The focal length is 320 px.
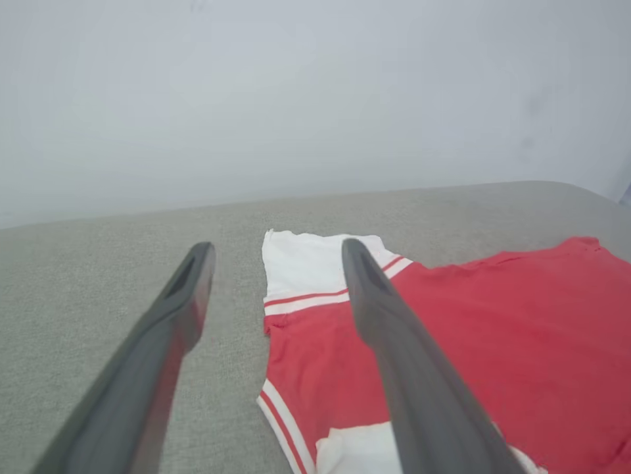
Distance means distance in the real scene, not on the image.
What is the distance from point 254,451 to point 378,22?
621 mm

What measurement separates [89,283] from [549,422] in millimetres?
405

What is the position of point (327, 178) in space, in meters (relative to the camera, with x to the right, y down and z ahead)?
(0.027, -0.124, 0.685)

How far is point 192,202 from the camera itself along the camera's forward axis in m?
0.624

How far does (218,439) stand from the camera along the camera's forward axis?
207mm

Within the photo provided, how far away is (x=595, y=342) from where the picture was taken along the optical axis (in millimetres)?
296

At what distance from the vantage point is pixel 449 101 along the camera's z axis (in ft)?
2.193

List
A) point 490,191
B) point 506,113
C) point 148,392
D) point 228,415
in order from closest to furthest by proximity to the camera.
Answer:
point 148,392
point 228,415
point 490,191
point 506,113

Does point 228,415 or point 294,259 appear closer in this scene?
point 228,415

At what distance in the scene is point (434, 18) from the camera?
564mm

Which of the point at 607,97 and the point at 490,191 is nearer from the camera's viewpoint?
the point at 490,191

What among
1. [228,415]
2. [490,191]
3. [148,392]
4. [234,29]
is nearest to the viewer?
[148,392]

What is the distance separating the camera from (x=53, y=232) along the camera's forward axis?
15.15 inches

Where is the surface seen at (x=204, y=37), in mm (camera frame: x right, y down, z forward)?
(-171, -310, 478)

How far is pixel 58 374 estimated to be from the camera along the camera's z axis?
8.99 inches

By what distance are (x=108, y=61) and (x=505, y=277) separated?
610 millimetres

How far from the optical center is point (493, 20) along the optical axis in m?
0.596

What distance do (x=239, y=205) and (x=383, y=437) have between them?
0.340 metres

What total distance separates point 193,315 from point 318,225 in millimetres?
337

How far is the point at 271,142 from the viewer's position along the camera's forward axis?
604 millimetres

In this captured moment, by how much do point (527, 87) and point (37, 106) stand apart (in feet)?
3.072

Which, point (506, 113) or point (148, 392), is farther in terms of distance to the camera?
point (506, 113)

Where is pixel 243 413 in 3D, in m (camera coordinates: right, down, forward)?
(-0.049, 0.121, 0.220)
